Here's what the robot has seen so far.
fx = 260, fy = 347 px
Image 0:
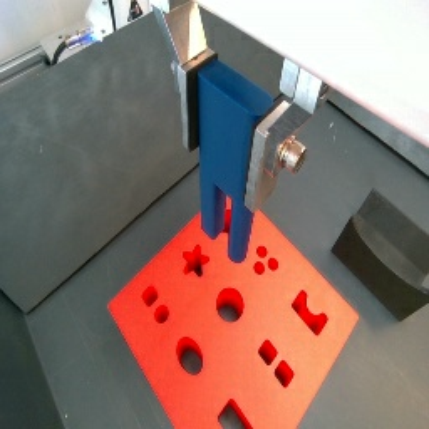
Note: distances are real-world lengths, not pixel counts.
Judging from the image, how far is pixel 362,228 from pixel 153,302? 0.350 meters
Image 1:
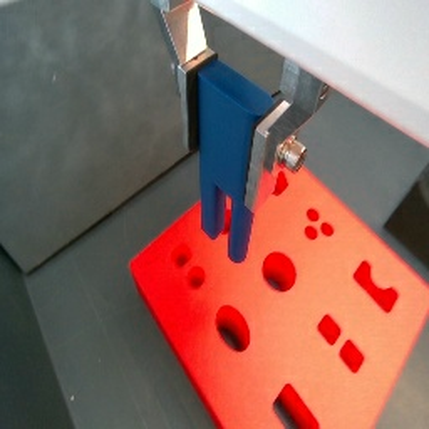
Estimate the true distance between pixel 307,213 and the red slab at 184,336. 0.182 meters
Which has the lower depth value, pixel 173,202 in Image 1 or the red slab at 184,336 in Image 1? The red slab at 184,336 in Image 1
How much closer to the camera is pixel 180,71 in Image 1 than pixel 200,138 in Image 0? 0.023 meters
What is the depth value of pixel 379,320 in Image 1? 0.257 meters
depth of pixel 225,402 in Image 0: 0.292 meters
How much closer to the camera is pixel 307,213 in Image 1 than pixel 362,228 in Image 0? 0.116 meters
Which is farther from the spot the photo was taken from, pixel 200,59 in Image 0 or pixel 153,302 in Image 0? Pixel 153,302 in Image 0
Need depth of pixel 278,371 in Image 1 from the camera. 0.234 meters
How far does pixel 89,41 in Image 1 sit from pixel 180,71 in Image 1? 0.261 meters
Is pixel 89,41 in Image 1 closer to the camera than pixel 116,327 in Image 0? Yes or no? Yes
